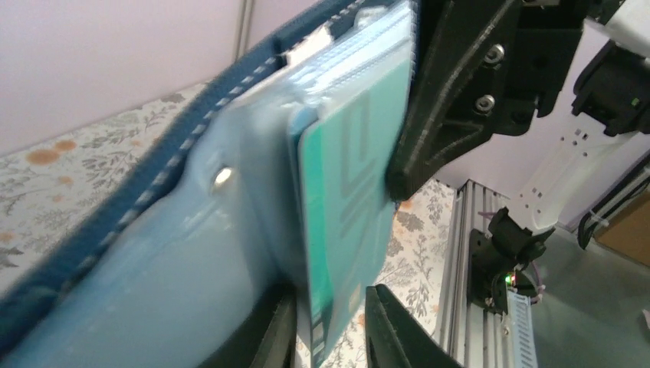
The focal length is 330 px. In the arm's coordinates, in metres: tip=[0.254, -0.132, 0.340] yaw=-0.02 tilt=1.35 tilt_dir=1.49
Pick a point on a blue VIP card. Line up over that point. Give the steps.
Blue VIP card: pixel (348, 141)
Spot straight below the gripper: (332, 303)
Error right in the picture ≈ -0.011 m (as if seen from straight overhead; perspective puts the point's pixel right of the landing spot)
Error up in the picture ≈ 0.004 m
Picture right, in the arm's axes = (cos(yaw), sin(yaw)) = (cos(-0.02), sin(-0.02)) = (1.000, -0.020)
Picture up, in the arm's axes = (-sin(yaw), cos(yaw)) = (0.020, 1.000)
Move = error right × picture right + error up × picture up = -0.011 × (1.000, -0.020) + 0.004 × (0.020, 1.000) = (-0.011, 0.004) m
Target = tip + move = (0.254, -0.132) + (-0.011, 0.004) = (0.243, -0.128) m
Distance to move = √((-0.011)² + 0.004²) = 0.012 m
Already lined up (within 0.02 m)? 0.012 < 0.02, so yes
